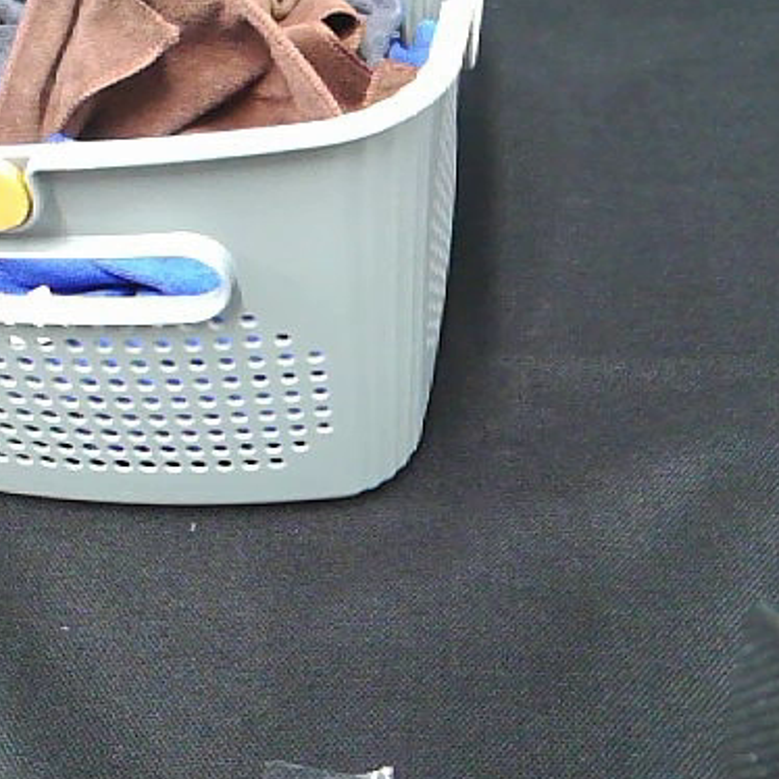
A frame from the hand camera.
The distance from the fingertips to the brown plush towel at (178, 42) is 390 mm.
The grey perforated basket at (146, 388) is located 255 mm from the end effector's fingertips.
